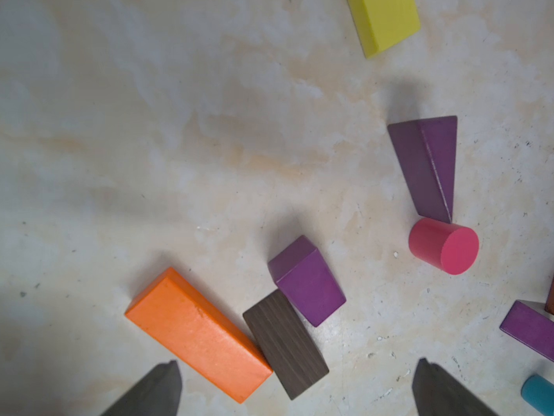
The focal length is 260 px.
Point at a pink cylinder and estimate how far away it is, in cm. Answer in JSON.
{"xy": [443, 243], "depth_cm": 16.2}
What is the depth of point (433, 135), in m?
0.143
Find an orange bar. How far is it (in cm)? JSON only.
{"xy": [169, 309], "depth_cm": 14.2}
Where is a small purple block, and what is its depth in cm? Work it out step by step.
Position in the image: (299, 271)
Edge pixels: (288, 298), (327, 266)
Size in pixels = sqrt((327 - 288)^2 + (298 - 266)^2) = 50 px
True size ≈ 2.9 cm
Depth = focal length * true size / size in pixels = 260 * 2.9 / 50 = 15.1 cm
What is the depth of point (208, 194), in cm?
14.6
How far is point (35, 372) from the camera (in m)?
0.142
